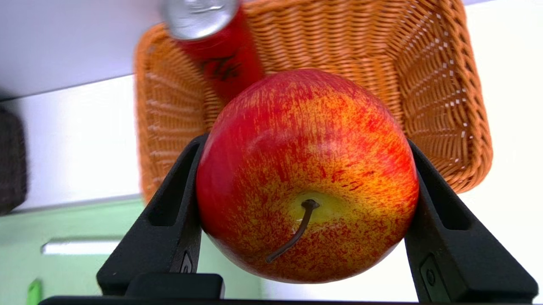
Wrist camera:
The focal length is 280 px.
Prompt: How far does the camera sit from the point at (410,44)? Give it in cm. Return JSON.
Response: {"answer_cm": 26.8}

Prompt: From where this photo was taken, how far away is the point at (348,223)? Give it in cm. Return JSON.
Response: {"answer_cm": 8.1}

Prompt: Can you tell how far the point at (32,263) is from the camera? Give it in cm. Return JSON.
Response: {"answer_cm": 35.5}

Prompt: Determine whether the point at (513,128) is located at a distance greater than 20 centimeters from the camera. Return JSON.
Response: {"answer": true}

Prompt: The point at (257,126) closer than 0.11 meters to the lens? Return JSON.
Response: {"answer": true}

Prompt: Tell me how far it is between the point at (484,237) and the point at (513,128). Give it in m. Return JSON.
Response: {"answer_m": 0.292}

